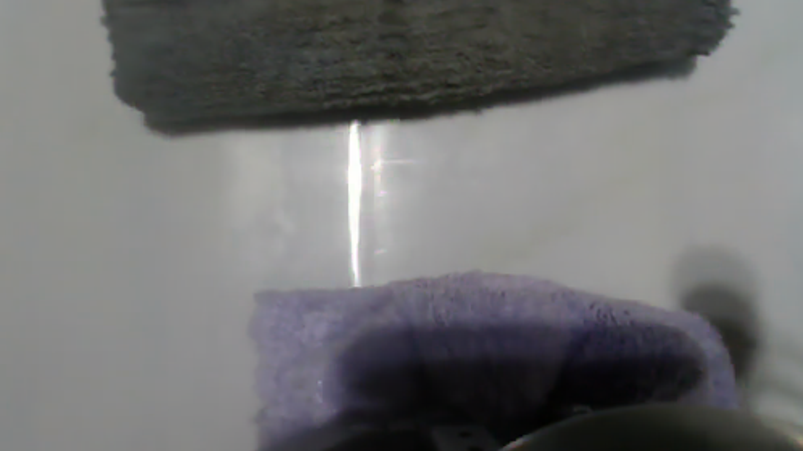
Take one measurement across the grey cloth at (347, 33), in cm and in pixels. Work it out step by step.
Actual span ~ 18.6 cm
Opposite edges: (110, 33), (724, 33)
Span in pixels = 724 - 110 = 614 px
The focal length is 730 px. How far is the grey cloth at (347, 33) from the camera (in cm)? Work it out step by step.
Distance from the camera = focal length * actual span / span in pixels = 730 * 18.6 / 614 = 22.1 cm
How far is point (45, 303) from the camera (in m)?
0.253
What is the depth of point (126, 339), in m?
0.252
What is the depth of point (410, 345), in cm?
16.4
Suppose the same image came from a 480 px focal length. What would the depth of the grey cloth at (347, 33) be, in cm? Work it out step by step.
Distance from the camera = focal length * actual span / span in pixels = 480 * 18.6 / 614 = 14.5 cm
